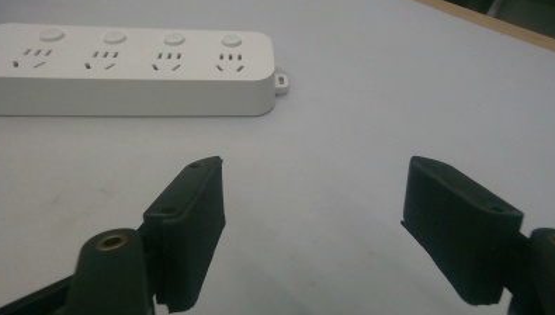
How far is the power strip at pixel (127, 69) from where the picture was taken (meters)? 0.199 m or so.
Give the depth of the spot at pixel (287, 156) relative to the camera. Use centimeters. 20.2 cm from the camera.
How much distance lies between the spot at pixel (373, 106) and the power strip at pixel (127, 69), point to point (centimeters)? About 18.2 cm, straight-line.
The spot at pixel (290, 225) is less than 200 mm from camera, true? yes
